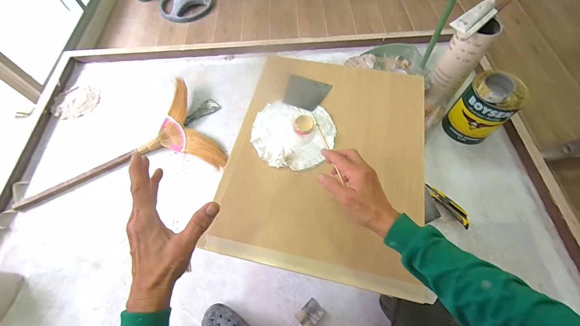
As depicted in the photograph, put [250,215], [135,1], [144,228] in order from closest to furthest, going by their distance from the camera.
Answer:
1. [144,228]
2. [250,215]
3. [135,1]

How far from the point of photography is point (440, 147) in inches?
36.92

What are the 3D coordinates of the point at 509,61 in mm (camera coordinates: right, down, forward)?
(1489, -693, 1741)

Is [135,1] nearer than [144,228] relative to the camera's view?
No

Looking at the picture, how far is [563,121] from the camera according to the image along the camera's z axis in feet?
4.545

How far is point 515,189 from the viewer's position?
86.8 cm

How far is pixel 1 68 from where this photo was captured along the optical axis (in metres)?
1.331

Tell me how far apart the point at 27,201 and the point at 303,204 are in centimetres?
105.4

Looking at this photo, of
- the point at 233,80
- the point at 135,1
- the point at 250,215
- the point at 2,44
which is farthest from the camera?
the point at 135,1

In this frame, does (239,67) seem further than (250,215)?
Yes

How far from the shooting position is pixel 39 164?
39.89 inches

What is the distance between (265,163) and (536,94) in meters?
1.763

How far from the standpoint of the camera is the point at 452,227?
81.9cm

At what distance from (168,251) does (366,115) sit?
1.534ft

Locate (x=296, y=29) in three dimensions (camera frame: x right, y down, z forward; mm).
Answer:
(45, -943, 1815)

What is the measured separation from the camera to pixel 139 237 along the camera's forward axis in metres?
0.293

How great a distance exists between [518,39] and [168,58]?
2156 millimetres

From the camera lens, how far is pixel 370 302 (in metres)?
0.730

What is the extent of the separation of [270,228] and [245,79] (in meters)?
0.866

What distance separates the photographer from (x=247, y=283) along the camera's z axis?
76.9 cm

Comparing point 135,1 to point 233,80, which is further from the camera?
point 135,1

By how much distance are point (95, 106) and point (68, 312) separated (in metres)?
0.814

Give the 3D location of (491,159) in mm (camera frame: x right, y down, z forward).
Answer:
(728, -11, 925)
